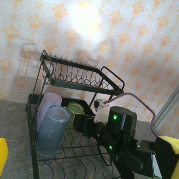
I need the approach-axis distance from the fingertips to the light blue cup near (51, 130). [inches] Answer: 9.2 inches.
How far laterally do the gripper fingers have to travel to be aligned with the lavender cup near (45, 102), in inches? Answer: Left by 4.6 inches.
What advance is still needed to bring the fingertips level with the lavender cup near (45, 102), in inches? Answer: 13.3 inches.
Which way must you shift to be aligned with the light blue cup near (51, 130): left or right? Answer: Left.
